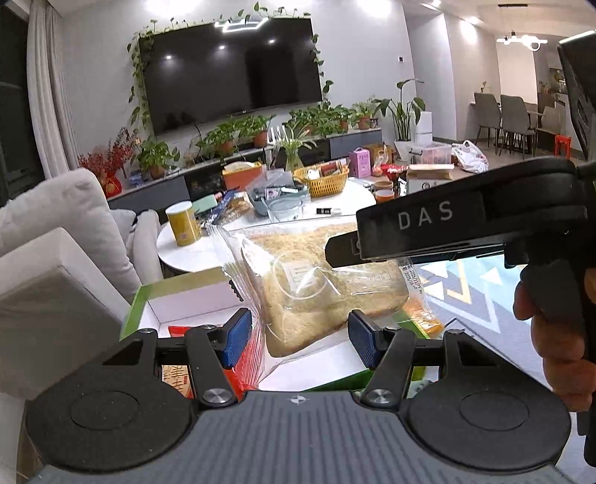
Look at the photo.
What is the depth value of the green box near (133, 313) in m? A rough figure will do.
0.3 m

